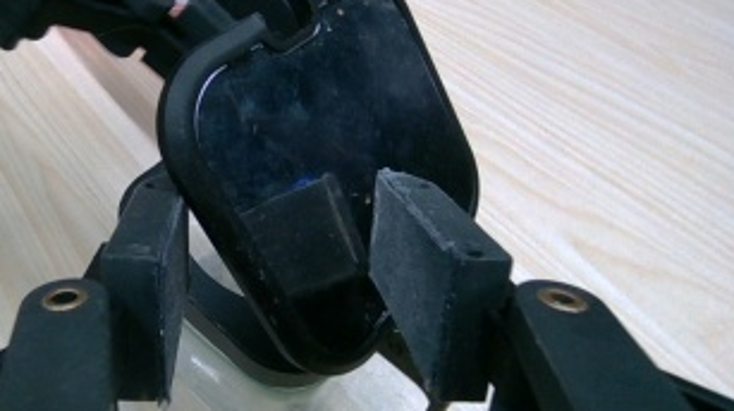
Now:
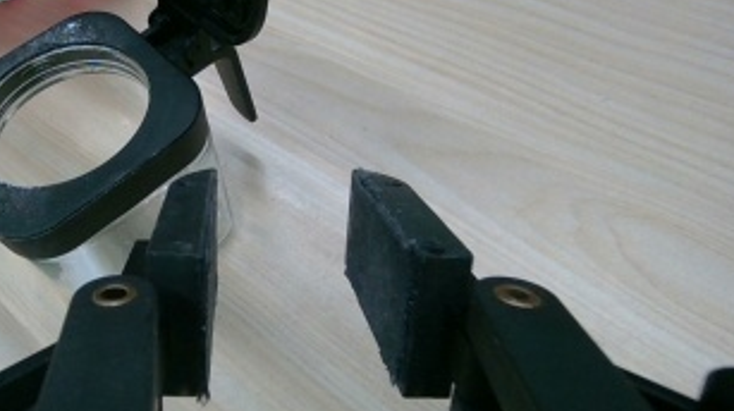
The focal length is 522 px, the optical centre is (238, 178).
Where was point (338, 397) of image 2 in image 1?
out of view
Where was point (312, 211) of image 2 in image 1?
hidden
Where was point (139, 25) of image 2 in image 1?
hidden
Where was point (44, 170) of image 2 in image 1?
hidden
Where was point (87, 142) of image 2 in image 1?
hidden
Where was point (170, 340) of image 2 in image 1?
on the gripper
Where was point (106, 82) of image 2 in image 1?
hidden
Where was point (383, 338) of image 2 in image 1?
on the gripper
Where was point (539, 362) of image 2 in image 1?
on the gripper
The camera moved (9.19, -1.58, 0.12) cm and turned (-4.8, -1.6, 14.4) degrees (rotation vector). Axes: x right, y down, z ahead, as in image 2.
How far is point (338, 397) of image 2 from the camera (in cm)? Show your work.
Match in image 1: out of view, so can't triangulate
Estimated depth: about 18.2 cm
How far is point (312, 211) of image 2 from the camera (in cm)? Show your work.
Match in image 1: hidden, so can't triangulate
Estimated depth: about 22.2 cm
